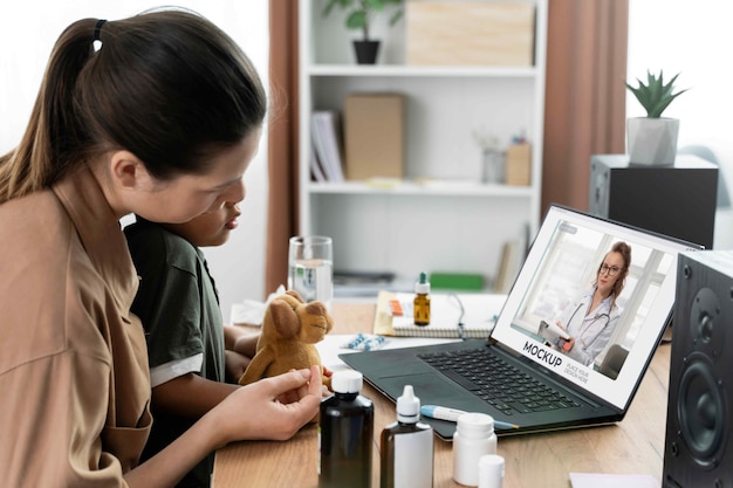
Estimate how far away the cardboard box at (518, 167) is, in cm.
323.2
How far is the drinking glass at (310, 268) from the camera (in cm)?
191.7
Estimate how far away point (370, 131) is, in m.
3.299
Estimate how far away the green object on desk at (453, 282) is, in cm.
341.0
